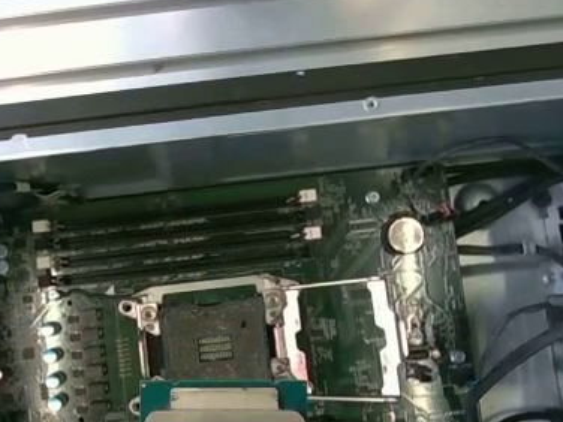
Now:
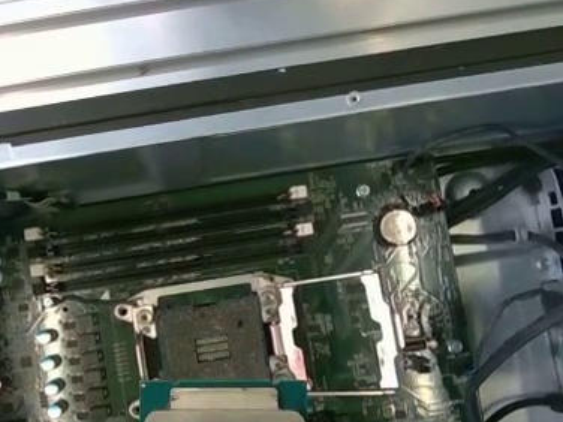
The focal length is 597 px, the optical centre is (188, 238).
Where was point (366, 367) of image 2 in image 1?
[367, 373]
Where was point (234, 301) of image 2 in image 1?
[238, 302]
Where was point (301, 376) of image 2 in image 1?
[302, 378]
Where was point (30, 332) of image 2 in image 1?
[34, 325]
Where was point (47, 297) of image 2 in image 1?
[52, 289]
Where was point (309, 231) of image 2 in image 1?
[317, 235]
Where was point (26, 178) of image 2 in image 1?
[36, 170]
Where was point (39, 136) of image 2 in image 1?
[54, 129]
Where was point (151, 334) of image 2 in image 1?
[155, 331]
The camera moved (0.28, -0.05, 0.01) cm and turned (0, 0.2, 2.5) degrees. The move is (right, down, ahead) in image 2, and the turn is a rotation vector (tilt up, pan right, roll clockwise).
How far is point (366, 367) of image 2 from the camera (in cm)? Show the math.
Same point in image 1: (367, 373)
Lens distortion: small
With the camera's turn undone = (367, 373) rotated by (0, -0.2, -2.5) degrees = (370, 365)
Shift in x = 370 − 366 = 4 px, too small to triangulate
Estimated depth ≈ 33.2 cm
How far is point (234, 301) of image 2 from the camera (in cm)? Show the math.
Same point in image 1: (238, 302)
Lens distortion: small
With the camera's turn undone = (238, 302) rotated by (0, -0.2, -2.5) degrees = (239, 300)
Shift in x = 239 − 234 = 5 px, too small to triangulate
Estimated depth ≈ 33.3 cm
